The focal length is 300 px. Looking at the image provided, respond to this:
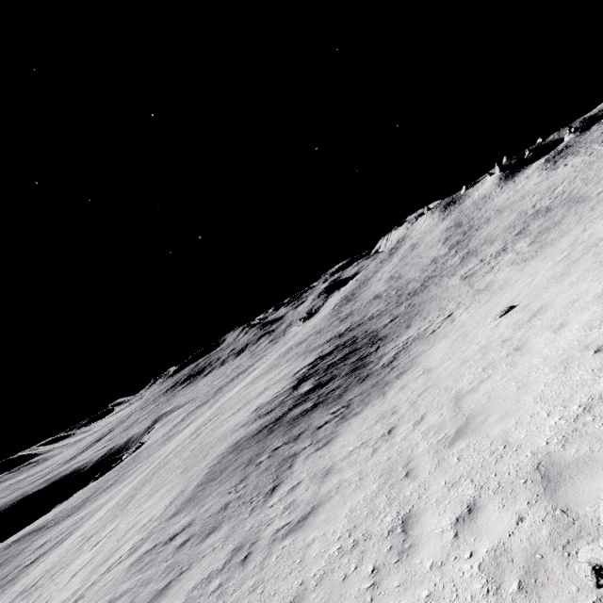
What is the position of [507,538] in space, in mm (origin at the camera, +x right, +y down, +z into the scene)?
(2306, 2654, 3377)

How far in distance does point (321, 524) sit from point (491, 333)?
8.99 meters

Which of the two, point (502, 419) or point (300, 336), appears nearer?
point (502, 419)

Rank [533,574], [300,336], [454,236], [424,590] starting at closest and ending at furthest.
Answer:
[533,574] → [424,590] → [454,236] → [300,336]

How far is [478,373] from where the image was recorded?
8406 mm

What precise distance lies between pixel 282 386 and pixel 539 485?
912 inches

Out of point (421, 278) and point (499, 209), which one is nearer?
point (421, 278)

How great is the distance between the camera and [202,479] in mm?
14508

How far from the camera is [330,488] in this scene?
762 centimetres

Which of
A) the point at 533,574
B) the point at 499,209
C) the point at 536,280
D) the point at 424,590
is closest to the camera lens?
the point at 533,574

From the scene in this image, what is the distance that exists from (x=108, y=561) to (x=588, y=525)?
57.2ft

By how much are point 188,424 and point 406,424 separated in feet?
206

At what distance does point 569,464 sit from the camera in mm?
3668

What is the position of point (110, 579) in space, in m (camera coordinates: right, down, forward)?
(-6.55, 9.55, 10.34)

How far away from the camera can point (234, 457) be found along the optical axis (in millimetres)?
15117

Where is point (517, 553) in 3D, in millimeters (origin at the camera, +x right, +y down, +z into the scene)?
(2255, 2629, 3145)

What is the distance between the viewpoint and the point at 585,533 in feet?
9.38

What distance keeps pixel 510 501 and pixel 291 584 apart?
12.4 ft

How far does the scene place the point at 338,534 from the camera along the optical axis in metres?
5.57

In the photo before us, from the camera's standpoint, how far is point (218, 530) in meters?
8.95

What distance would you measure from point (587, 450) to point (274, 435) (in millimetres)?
13328

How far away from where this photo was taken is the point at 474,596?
121 inches

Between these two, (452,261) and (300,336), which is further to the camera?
(300,336)
